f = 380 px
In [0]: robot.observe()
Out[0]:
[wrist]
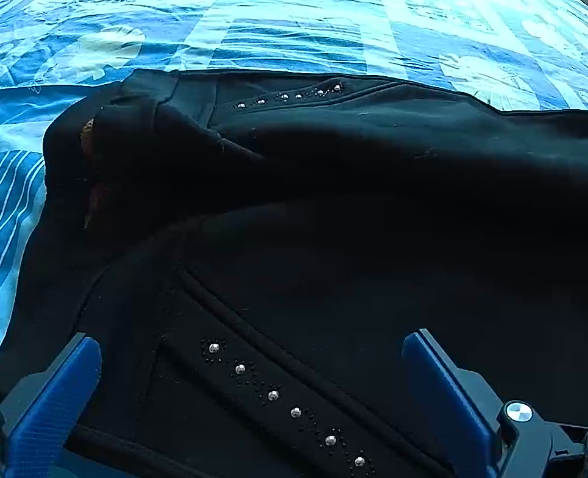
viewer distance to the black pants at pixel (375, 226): 19.8cm
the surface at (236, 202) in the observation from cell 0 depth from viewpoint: 20.1cm
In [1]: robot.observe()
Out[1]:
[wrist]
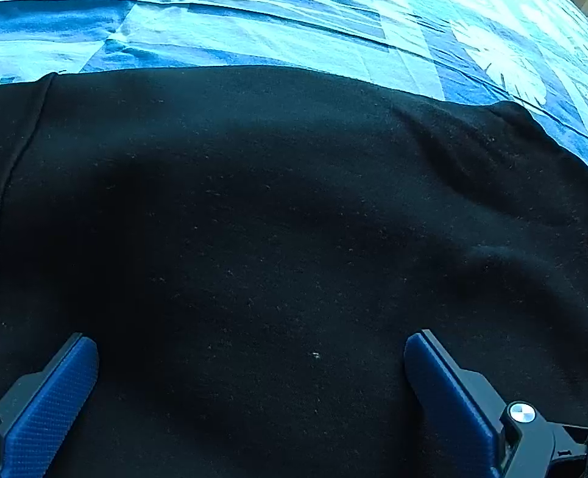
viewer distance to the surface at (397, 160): 15.7cm
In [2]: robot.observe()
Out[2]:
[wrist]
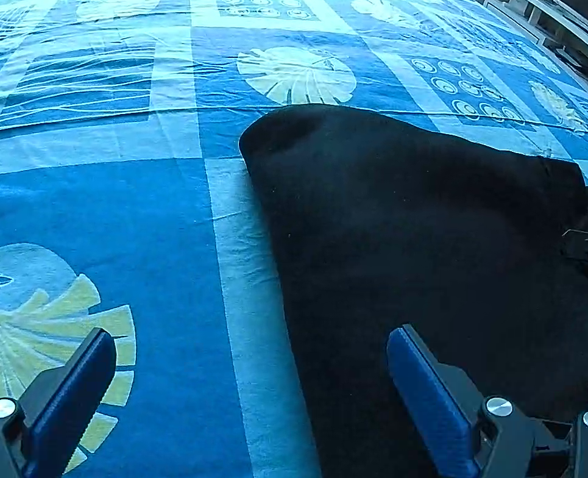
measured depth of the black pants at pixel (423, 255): 16.7cm
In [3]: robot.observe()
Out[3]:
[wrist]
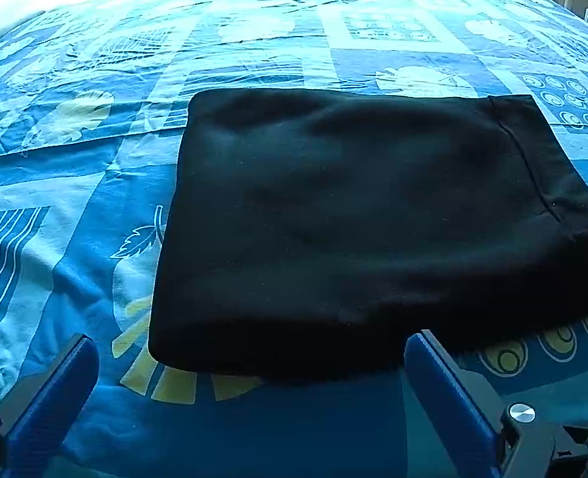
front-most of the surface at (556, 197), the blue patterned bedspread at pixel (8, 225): The surface at (556, 197)
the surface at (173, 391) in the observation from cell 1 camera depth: 9.8cm
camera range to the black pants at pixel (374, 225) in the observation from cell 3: 18.9cm
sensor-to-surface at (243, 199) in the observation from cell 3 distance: 19.5cm
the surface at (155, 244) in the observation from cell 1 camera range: 11.0cm
